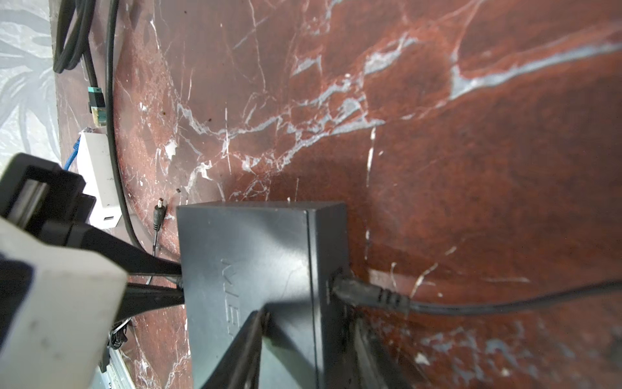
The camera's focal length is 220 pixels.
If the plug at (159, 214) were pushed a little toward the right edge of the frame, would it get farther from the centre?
no

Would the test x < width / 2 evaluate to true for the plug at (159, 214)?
yes

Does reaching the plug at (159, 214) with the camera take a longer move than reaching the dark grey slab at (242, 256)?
yes

